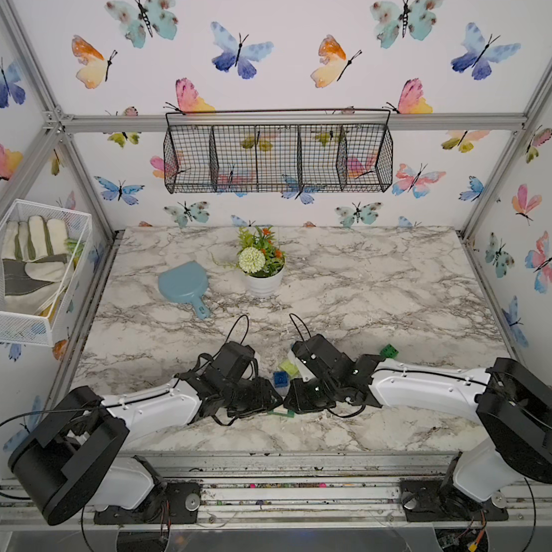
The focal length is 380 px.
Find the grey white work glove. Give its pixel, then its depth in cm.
(38, 265), 76.7 cm
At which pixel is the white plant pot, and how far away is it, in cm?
(261, 287), 103.4 cm
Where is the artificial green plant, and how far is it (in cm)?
(258, 255), 93.3 cm
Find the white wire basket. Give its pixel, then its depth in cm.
(44, 250), 79.4 cm
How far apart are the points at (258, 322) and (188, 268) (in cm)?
29.0
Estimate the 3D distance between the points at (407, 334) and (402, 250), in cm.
31.0
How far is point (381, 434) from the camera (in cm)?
84.3
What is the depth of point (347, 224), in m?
1.26
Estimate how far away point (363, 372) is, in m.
0.64
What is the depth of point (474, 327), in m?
1.01
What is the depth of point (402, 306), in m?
1.06
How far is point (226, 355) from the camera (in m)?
0.70
